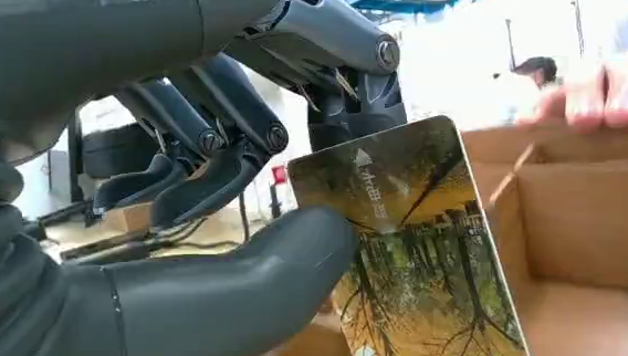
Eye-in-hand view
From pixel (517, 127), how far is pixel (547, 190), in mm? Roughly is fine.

44 millimetres

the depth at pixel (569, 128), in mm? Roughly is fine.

207 millimetres

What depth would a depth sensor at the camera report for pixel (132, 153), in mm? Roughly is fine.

1058 millimetres

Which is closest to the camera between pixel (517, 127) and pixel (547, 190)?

pixel (547, 190)

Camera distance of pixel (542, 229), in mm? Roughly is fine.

204 millimetres

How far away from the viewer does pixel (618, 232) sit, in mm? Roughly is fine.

179 millimetres

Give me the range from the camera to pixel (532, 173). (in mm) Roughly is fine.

202 millimetres

